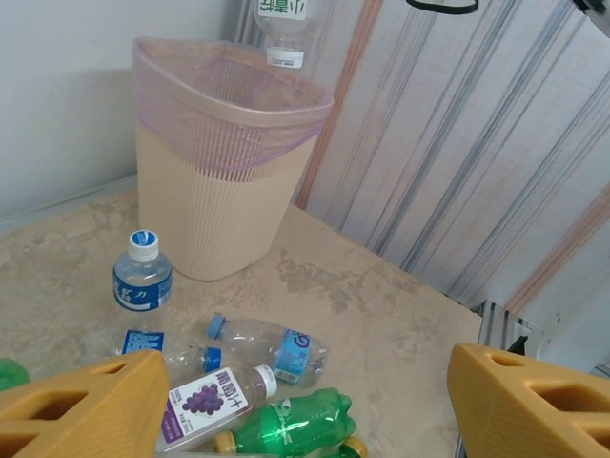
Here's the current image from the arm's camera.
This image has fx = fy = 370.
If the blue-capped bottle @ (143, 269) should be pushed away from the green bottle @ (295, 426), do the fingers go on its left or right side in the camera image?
right
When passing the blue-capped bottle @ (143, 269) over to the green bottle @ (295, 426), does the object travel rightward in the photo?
yes
